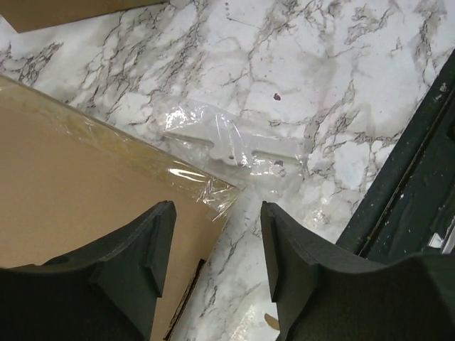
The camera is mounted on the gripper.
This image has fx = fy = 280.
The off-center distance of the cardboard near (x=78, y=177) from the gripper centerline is 11.2 cm left.
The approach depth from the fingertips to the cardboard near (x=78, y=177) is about 5.6 cm.
